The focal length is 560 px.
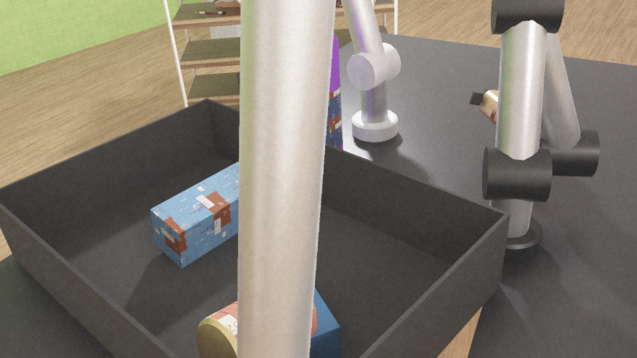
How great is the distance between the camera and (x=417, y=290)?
29.64 inches

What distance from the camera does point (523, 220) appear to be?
0.770 meters

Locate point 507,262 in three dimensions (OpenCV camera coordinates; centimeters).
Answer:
(26.2, 11.7, 78.3)

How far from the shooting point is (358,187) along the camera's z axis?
2.804 ft

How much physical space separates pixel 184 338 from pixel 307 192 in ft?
1.648

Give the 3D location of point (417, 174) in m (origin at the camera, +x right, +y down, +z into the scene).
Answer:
(0.175, -0.008, 1.000)

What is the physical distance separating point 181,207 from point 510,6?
517 mm

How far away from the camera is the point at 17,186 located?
0.832m

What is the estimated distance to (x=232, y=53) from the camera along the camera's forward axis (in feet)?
7.077

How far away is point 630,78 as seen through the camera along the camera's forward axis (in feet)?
4.224

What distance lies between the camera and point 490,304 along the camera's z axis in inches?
28.64

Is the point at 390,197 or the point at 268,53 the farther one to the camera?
the point at 390,197

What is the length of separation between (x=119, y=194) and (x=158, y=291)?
0.254m

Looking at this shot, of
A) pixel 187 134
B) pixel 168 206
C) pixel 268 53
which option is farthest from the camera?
pixel 187 134

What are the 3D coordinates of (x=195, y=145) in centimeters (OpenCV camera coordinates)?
(-23.0, -6.4, 105.6)

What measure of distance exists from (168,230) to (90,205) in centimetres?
22.0

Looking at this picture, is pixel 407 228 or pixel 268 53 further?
pixel 407 228

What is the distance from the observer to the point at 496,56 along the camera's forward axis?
1452 millimetres

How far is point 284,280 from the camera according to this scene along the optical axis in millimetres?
288

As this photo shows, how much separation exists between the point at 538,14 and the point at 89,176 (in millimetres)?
708

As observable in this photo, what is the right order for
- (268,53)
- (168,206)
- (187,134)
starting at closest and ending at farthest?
1. (268,53)
2. (168,206)
3. (187,134)

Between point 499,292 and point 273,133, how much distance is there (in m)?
0.578
